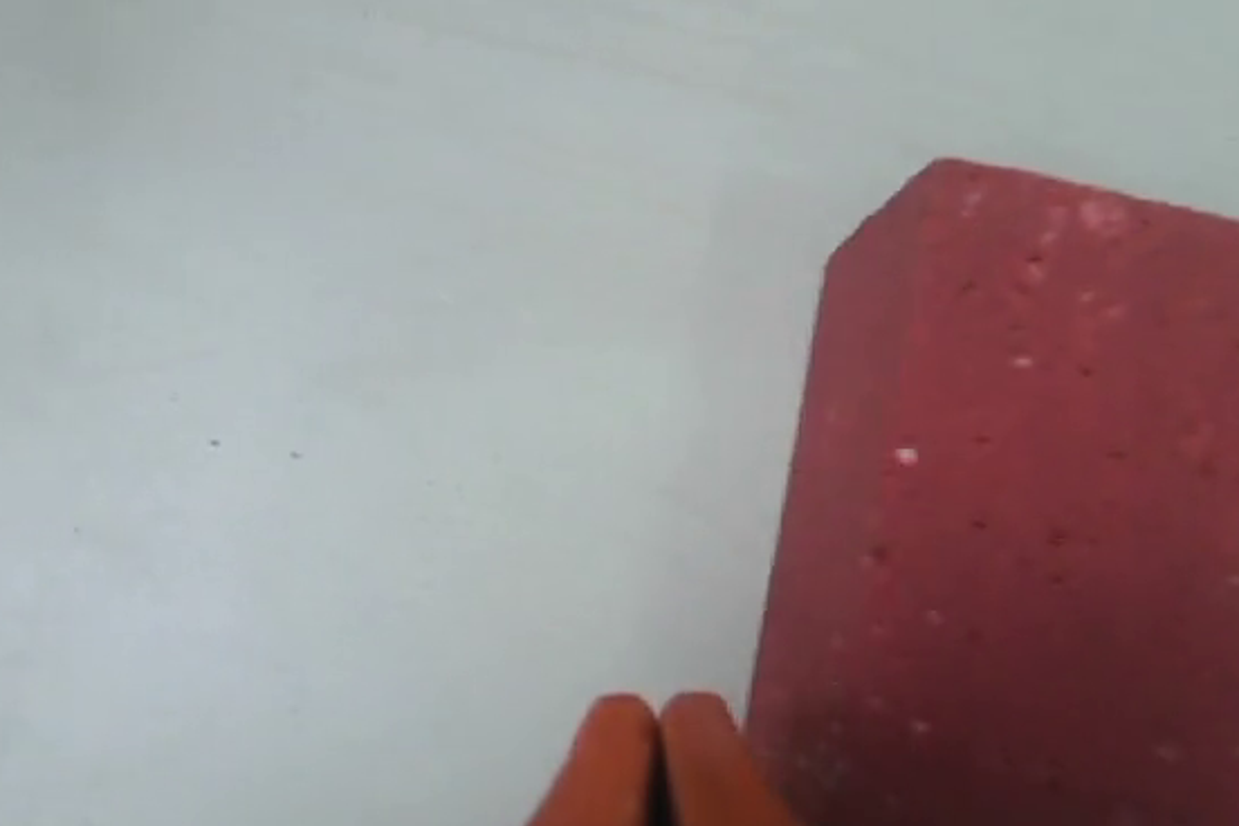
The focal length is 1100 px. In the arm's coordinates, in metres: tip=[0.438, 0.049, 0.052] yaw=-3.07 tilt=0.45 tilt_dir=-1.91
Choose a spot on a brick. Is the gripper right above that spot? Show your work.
Brick: pixel (1060, 705)
Where the gripper would land: (577, 697)
Error right in the image ≈ 0.060 m
Error up in the image ≈ 0.004 m
Image right, in the arm's axes = (cos(yaw), sin(yaw)) = (cos(-3.07), sin(-3.07)) = (-0.997, -0.072)
Image up, in the arm's axes = (-sin(yaw), cos(yaw)) = (0.072, -0.997)
Move = error right * image right + error up * image up = 0.060 * (-0.997, -0.072) + 0.004 * (0.072, -0.997) = (-0.060, -0.008) m
Goal = tip + move = (0.438, 0.049) + (-0.060, -0.008) = (0.378, 0.041) m
Distance to move = sqrt((-0.060)^2 + (-0.008)^2) = 0.061 m
Lined up (within 0.02 m)? 0.061 >= 0.02, so no
